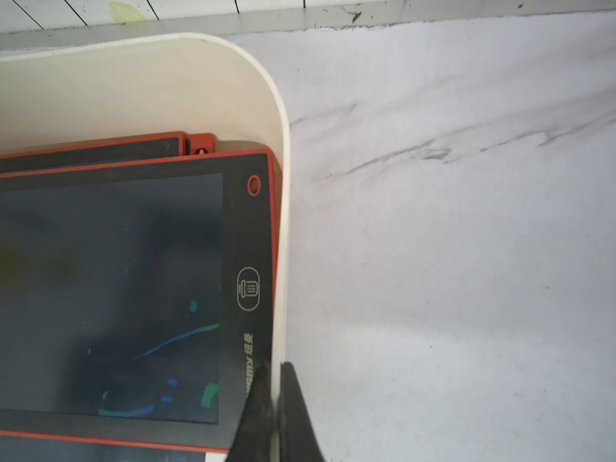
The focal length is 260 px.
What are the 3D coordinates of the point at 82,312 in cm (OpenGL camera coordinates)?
(-12.3, -4.2, -12.6)

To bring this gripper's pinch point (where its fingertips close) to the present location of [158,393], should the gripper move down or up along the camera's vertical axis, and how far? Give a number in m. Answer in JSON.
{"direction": "down", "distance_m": 0.027}

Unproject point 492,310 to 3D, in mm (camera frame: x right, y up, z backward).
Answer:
(96, -39, -151)

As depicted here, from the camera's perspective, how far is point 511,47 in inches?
7.09

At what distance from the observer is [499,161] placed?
16.6cm

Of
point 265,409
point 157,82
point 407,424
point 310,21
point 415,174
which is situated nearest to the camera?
point 265,409

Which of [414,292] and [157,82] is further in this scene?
[414,292]

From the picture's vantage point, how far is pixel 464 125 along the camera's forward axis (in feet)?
0.559

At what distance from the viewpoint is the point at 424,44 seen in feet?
0.599

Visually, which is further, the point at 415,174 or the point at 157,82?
the point at 415,174

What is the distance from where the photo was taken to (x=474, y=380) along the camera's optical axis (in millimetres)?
144

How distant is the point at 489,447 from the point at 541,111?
0.571ft

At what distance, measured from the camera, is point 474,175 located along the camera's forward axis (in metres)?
0.165

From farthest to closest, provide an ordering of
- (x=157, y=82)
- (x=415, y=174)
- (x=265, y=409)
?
(x=415, y=174), (x=157, y=82), (x=265, y=409)

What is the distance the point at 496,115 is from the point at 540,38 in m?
0.057

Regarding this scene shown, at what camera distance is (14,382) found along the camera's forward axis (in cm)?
12.2

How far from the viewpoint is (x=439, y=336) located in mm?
149

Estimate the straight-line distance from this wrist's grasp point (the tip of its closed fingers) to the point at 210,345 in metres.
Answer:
0.049

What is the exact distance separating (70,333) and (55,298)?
2.1 centimetres

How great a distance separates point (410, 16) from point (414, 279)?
0.597 ft

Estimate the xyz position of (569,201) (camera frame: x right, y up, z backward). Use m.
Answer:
(0.141, 0.015, -0.161)

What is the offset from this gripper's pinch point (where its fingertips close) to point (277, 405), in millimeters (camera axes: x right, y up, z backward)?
(3, 5, 22)

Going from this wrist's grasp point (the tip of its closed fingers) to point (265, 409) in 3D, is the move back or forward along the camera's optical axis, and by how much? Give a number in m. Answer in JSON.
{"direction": "back", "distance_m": 0.027}

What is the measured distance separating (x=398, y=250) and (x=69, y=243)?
7.47 inches

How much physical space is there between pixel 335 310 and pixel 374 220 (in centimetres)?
5.4

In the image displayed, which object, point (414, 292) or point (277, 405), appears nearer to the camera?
point (277, 405)

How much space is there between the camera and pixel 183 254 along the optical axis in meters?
0.131
